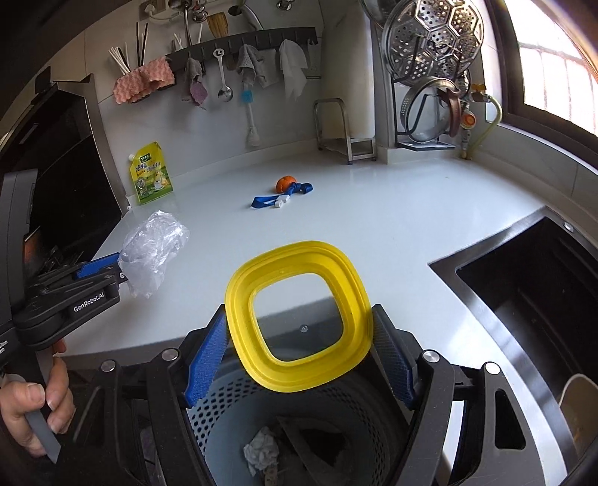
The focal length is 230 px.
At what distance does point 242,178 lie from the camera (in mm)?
568

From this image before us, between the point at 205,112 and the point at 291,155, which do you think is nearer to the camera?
the point at 205,112

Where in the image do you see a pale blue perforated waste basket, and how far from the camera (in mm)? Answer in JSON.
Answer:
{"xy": [224, 419], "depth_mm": 265}

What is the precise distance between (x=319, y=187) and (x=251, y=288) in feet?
1.149

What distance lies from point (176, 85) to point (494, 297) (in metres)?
0.835

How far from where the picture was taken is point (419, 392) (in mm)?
60

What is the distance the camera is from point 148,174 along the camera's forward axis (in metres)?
0.569

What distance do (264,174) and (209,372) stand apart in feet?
1.779

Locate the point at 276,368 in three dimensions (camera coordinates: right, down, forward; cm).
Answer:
(-1.3, 5.9, 10.9)

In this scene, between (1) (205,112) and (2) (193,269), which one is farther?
(1) (205,112)

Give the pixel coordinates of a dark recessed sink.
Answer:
(523, 292)

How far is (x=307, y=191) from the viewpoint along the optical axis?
0.411m

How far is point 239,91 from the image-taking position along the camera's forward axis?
53.4cm

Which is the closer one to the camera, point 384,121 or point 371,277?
point 371,277

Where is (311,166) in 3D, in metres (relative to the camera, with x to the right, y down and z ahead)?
(0.027, -0.225, 0.554)

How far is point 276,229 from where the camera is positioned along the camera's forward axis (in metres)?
0.327

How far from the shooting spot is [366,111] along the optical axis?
0.395m

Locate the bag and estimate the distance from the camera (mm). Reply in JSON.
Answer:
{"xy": [153, 247], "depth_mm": 178}

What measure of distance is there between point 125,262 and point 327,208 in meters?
0.290

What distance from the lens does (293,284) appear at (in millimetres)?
236
